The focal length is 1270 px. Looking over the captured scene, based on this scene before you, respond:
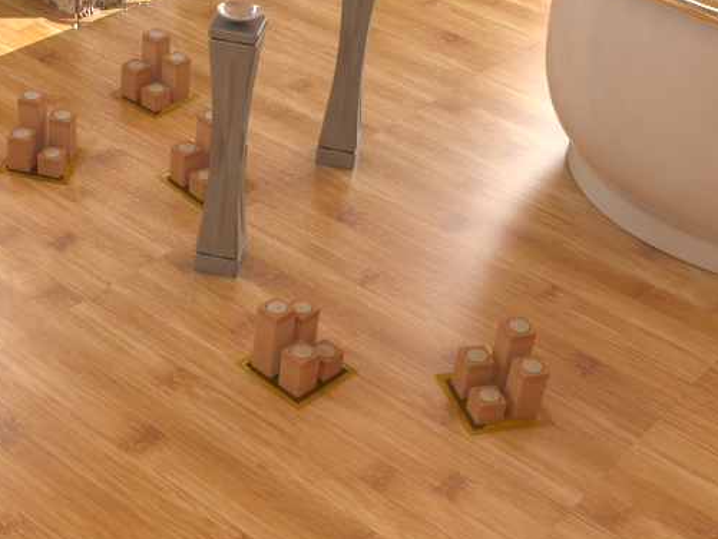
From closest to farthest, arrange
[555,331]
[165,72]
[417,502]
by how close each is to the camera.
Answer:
[417,502] → [555,331] → [165,72]

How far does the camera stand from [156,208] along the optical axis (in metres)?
2.34

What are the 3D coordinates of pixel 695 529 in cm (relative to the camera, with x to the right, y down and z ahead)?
(48, 37, 186)

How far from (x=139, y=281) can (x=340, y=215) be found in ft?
1.43

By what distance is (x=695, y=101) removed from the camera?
2.11 metres

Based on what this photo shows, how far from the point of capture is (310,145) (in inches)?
102

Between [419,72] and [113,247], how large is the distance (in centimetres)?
97

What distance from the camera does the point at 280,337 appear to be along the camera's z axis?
1.96m

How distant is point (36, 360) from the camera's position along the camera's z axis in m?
1.96

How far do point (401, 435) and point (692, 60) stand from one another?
75cm

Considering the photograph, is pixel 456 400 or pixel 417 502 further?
pixel 456 400

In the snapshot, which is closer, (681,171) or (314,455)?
(314,455)

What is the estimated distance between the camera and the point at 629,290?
232cm

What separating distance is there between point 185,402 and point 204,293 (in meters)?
0.28

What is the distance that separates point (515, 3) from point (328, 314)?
1.41 m

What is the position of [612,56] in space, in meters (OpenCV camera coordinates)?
(0.42, -0.35, 2.20)

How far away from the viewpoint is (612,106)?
224cm

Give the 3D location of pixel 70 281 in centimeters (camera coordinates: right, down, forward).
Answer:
(-49, 2, 213)

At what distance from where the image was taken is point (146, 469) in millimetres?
1804

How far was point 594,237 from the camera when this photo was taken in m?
2.45

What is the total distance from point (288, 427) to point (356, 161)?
788 mm

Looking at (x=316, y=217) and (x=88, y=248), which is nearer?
(x=88, y=248)

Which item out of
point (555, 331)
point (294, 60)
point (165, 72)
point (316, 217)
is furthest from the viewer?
point (294, 60)
